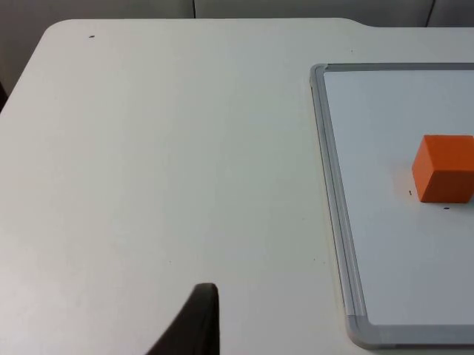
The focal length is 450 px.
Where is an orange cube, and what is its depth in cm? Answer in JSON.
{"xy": [444, 168], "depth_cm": 43.7}
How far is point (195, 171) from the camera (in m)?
0.520
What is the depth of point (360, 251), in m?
0.445
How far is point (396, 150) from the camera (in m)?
0.531
